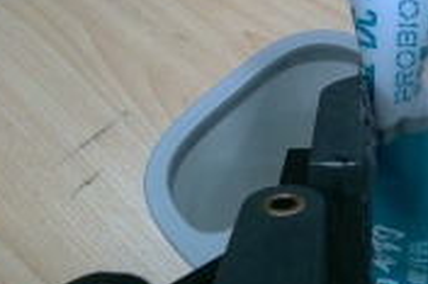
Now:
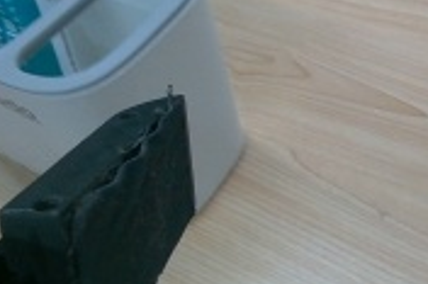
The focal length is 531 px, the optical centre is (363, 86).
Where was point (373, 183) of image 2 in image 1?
out of view
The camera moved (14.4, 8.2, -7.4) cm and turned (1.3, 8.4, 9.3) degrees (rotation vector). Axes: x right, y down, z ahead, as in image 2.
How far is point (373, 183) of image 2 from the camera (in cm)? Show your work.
Match in image 1: out of view, so can't triangulate
Estimated depth ~ 26.3 cm
